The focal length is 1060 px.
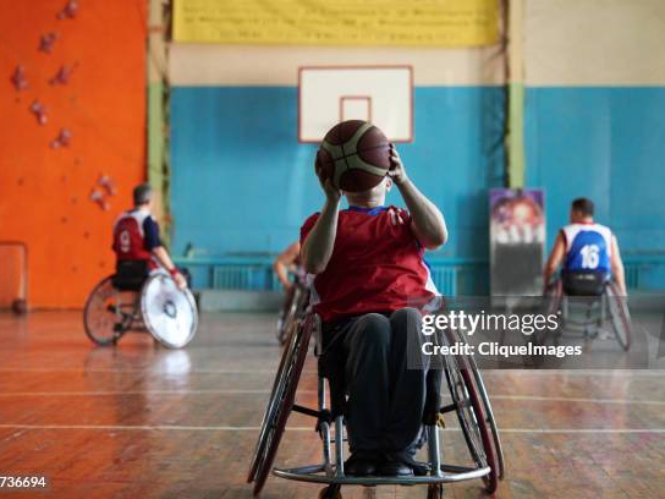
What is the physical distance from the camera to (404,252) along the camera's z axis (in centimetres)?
314

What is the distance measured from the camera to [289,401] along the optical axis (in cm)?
293

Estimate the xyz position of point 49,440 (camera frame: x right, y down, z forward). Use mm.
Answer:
(-1147, 775, 4285)

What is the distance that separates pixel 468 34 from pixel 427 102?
94 centimetres

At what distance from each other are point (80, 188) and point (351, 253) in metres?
10.3

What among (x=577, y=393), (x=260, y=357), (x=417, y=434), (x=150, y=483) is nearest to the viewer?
(x=417, y=434)

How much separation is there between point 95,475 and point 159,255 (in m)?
4.73

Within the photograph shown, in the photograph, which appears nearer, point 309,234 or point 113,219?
point 309,234

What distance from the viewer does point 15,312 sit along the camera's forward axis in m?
12.7

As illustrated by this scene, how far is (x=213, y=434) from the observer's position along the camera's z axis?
4441 millimetres

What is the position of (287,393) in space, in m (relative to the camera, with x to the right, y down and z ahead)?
(-0.12, 0.40, 2.96)

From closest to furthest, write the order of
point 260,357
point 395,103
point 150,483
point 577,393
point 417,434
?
point 417,434 < point 150,483 < point 577,393 < point 260,357 < point 395,103

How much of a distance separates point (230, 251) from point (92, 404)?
25.0ft

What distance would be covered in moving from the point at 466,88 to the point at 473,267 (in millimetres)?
2156

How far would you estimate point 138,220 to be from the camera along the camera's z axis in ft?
27.4

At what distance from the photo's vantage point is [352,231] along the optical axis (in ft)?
10.3

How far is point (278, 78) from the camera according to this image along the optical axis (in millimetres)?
12810

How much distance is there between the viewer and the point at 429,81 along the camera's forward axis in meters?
12.7

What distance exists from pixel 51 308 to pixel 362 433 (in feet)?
34.8

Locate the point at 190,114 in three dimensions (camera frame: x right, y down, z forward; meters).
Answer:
(-1.74, -1.65, 12.90)

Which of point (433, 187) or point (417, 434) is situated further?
point (433, 187)

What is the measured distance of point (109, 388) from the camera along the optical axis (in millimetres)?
5958
